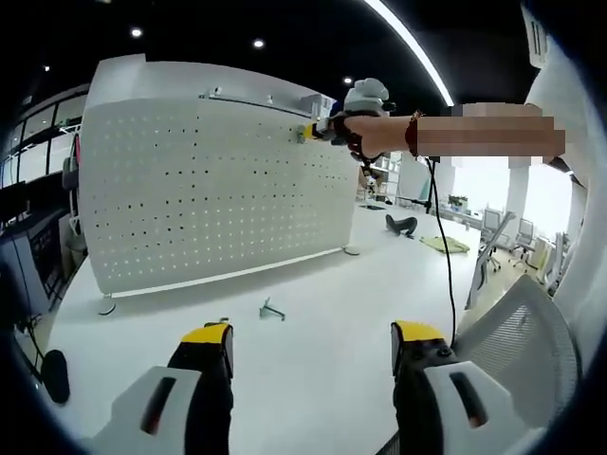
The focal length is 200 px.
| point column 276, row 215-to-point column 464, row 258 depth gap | 8in |
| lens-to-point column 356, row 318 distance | 13in |
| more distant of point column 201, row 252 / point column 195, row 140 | point column 201, row 252 |
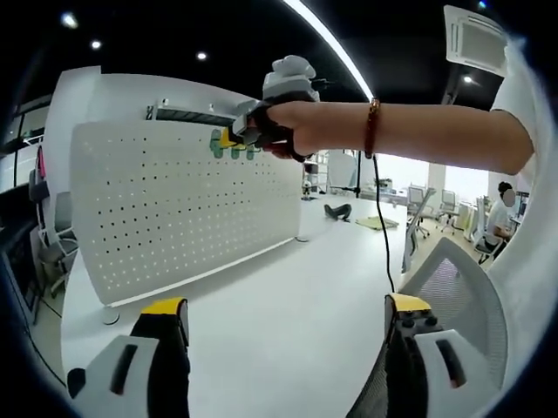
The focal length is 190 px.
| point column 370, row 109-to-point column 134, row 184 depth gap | 5in |
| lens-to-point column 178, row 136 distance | 12in |
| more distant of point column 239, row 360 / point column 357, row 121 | point column 239, row 360 |
